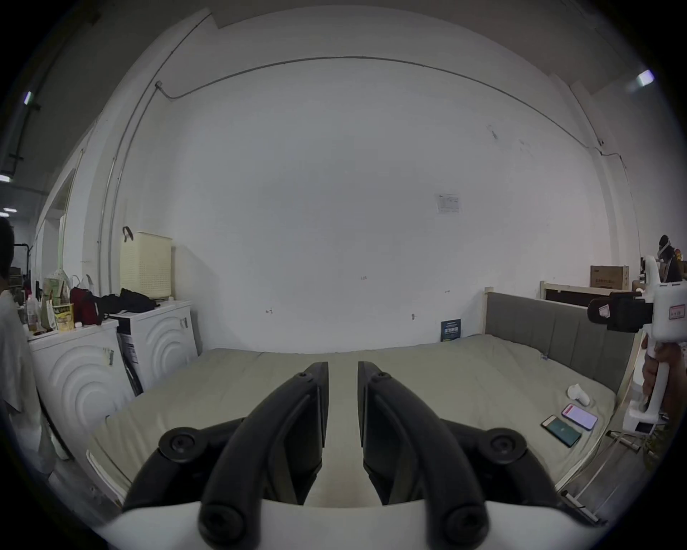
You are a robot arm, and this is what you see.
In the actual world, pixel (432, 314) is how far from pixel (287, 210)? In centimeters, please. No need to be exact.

123 centimeters

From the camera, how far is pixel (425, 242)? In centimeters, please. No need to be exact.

132 centimeters

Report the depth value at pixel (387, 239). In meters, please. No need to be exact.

1.31 meters

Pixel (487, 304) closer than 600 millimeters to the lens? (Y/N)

N

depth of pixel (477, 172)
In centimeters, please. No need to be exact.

131 centimeters

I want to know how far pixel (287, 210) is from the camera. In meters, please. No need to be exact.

1.29 meters

